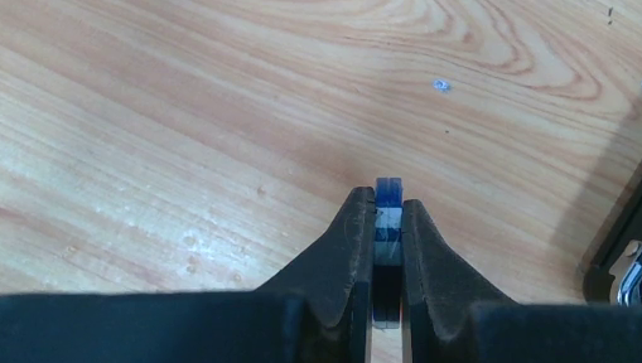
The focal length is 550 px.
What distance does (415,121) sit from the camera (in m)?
0.198

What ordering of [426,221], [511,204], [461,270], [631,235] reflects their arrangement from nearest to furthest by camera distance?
[461,270]
[426,221]
[631,235]
[511,204]

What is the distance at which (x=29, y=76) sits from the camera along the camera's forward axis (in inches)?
7.72

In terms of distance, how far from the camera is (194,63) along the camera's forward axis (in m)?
0.197

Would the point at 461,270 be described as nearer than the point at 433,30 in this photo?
Yes

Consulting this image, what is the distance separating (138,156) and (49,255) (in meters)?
0.043

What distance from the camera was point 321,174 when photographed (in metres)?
0.197

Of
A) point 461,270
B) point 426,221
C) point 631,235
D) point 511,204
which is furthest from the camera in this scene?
point 511,204

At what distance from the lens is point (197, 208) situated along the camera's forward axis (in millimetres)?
196

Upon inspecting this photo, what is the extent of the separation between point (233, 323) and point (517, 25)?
0.195 metres

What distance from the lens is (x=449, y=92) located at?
19.8 cm

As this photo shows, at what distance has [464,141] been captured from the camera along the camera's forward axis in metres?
0.198

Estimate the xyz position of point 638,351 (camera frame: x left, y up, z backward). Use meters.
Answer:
(-0.019, -0.010, -0.031)

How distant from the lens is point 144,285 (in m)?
0.196

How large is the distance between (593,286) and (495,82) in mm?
82

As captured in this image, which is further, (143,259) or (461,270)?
(143,259)

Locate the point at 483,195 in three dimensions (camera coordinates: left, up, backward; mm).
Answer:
(-61, -5, -198)

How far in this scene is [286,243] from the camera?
7.74 inches

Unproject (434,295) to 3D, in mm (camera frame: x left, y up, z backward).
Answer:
(-17, -17, -80)

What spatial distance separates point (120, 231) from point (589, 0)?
194 millimetres

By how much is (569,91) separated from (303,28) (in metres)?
0.104

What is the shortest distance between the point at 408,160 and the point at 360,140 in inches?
0.75
